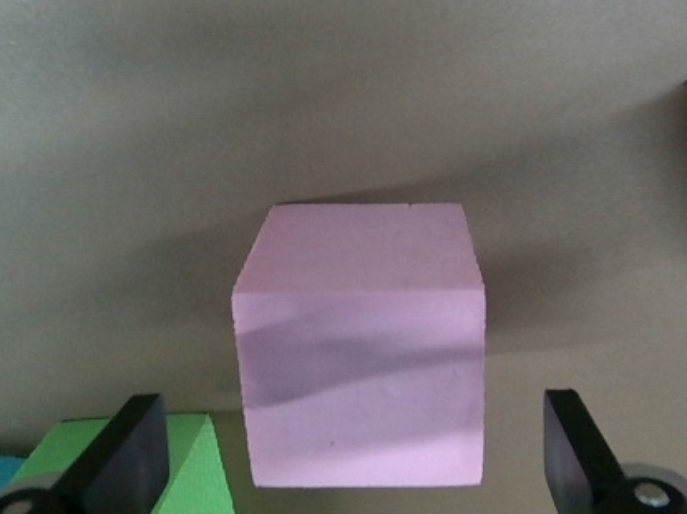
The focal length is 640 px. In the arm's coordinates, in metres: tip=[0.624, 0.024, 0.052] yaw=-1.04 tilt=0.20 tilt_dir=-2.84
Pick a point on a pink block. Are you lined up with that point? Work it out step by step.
Pink block: pixel (360, 339)
Going straight down, the gripper lands at: (356, 400)
Error right in the picture: about 0.001 m
Error up in the picture: about 0.018 m
Picture right, in the arm's axes = (cos(yaw), sin(yaw)) = (cos(-1.04), sin(-1.04)) = (0.506, -0.862)
Picture up, in the arm's axes = (-sin(yaw), cos(yaw)) = (0.862, 0.506)
Move = error right * picture right + error up * picture up = 0.001 * (0.506, -0.862) + 0.018 * (0.862, 0.506) = (0.016, 0.008) m
Goal = tip + move = (0.624, 0.024) + (0.016, 0.008) = (0.640, 0.032) m
Length of the move = sqrt(0.016^2 + 0.008^2) = 0.018 m
Lined up (within 0.02 m)? 0.018 < 0.02, so yes
